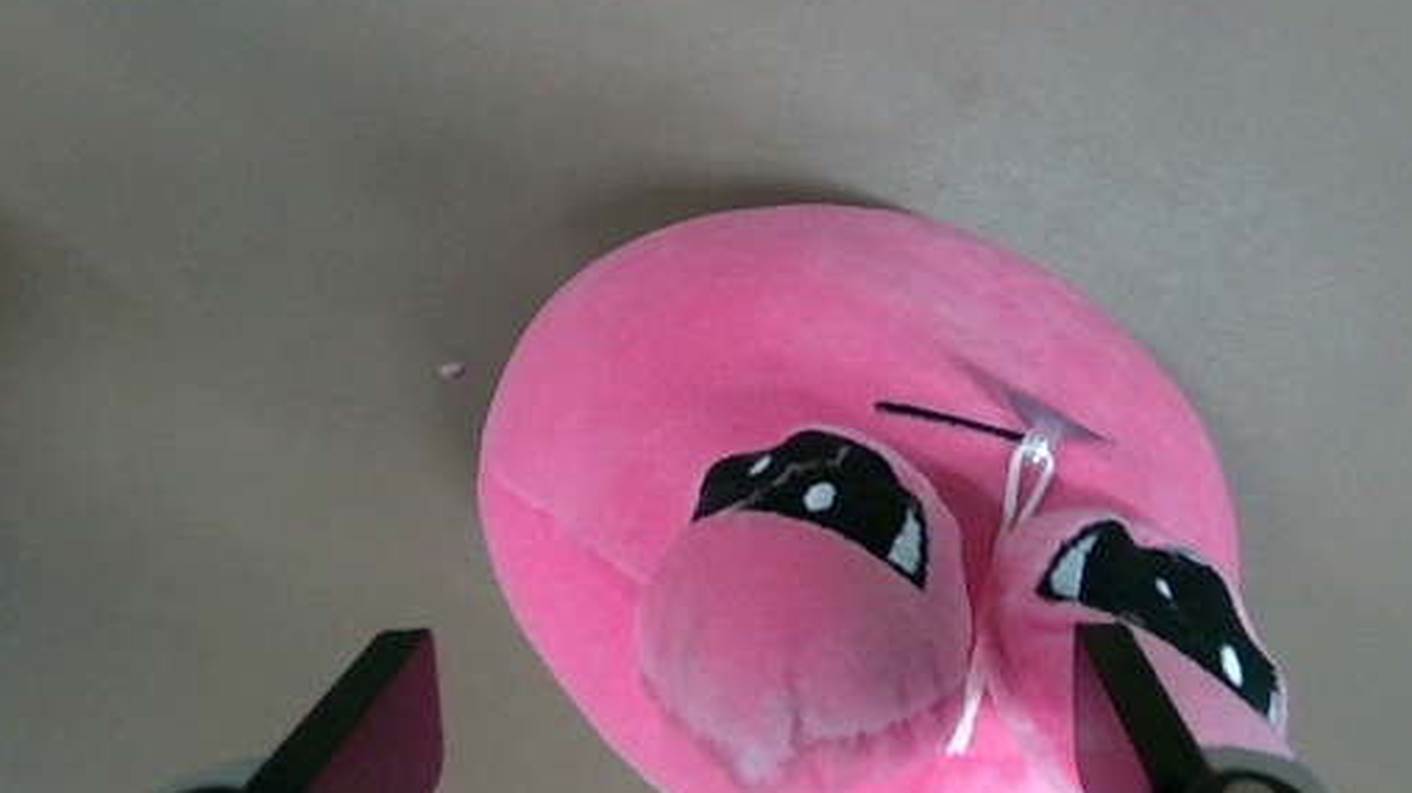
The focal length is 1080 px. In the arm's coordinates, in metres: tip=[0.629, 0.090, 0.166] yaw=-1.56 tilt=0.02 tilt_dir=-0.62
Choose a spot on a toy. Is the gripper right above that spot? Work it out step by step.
Toy: at (822, 557)
Where the gripper would land: (757, 646)
Offset right in the picture ≈ 0.010 m
Offset up in the picture ≈ 0.016 m
Picture right, in the arm's axes = (cos(yaw), sin(yaw)) = (cos(-1.56), sin(-1.56)) = (0.011, -1.000)
Picture up, in the arm's axes = (-sin(yaw), cos(yaw)) = (1.000, 0.011)
Move = offset right × picture right + offset up × picture up = 0.010 × (0.011, -1.000) + 0.016 × (1.000, 0.011) = (0.016, -0.010) m
Goal = tip + move = (0.629, 0.090) + (0.016, -0.010) = (0.645, 0.080) m
Distance to move = √(0.016² + (-0.010)²) = 0.019 m
Lined up (within 0.02 m)? 0.019 < 0.02, so yes
